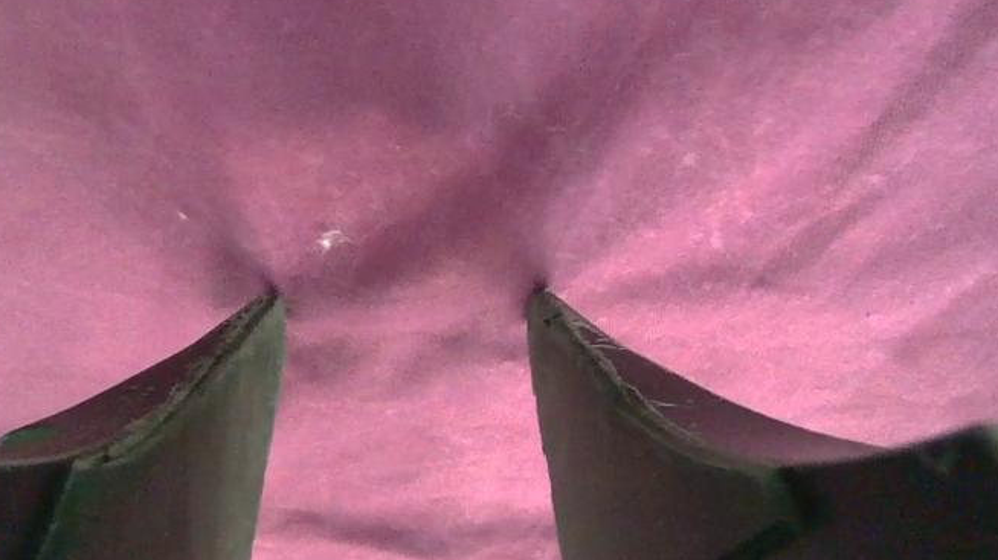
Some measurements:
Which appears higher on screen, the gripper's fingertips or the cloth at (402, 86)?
The cloth at (402, 86)
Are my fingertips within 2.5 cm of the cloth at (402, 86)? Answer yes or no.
No
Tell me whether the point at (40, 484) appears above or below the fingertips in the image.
Below
